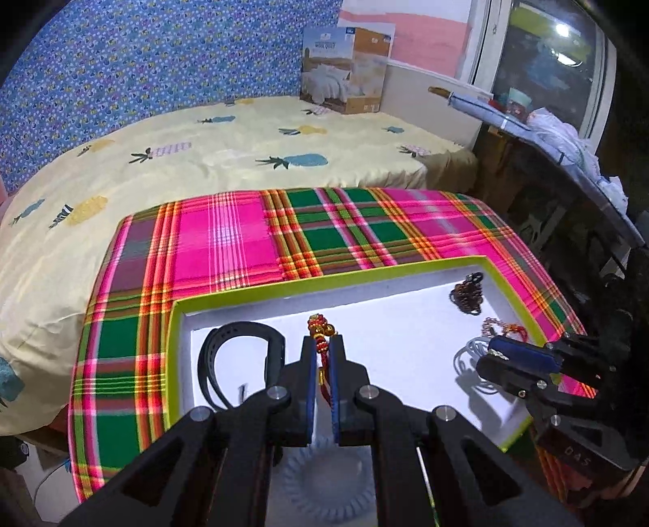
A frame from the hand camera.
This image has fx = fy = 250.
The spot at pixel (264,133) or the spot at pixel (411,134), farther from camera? The spot at pixel (411,134).
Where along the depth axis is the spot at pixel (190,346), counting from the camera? ~5.7 inches.
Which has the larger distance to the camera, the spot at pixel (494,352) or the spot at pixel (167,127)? The spot at pixel (167,127).
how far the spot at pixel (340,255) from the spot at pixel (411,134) ~42.6 inches.
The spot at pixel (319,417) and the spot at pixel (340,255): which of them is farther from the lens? The spot at pixel (340,255).
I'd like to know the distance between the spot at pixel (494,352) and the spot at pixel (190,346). ~8.3 inches.
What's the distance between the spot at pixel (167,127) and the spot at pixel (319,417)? ~42.5 inches.
